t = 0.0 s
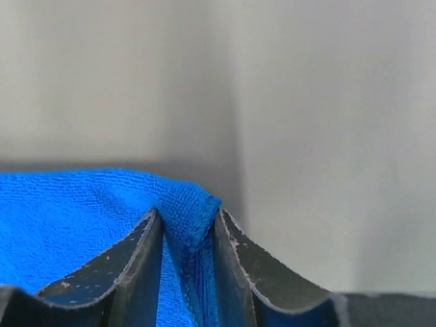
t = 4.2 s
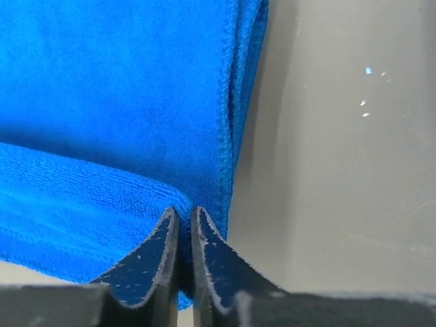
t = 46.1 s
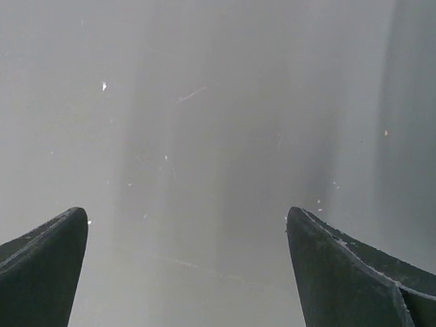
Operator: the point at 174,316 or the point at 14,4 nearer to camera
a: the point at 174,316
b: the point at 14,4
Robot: a
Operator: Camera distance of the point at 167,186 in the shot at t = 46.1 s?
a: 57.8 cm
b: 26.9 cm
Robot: b
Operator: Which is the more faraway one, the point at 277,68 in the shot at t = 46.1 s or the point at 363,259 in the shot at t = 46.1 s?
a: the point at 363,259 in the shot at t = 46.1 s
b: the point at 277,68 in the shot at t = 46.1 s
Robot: b
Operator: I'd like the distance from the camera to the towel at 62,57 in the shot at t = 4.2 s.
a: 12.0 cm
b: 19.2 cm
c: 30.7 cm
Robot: b
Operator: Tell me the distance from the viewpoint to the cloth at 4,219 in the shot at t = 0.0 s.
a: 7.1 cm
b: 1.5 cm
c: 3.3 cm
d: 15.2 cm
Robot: d
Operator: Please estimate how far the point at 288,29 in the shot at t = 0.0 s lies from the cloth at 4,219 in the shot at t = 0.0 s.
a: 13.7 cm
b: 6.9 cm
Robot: a
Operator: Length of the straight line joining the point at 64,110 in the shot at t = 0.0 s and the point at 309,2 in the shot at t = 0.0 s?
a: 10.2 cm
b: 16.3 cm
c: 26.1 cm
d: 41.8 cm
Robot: a
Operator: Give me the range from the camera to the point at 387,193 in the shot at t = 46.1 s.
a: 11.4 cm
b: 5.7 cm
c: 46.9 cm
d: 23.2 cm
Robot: d
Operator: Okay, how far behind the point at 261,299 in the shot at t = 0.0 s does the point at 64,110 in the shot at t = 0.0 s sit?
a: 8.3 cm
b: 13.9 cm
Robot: a
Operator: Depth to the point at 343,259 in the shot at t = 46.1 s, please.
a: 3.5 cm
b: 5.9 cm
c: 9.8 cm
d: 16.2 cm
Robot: c
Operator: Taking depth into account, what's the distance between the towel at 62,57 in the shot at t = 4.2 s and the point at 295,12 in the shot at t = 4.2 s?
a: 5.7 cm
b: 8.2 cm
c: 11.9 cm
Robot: c
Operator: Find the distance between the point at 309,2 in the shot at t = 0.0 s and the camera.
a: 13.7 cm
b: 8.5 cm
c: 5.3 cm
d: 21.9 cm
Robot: a
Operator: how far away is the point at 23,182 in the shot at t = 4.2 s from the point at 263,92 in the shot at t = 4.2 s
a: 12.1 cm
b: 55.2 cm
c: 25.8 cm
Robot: a
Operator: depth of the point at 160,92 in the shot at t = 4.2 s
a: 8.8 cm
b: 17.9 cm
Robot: b
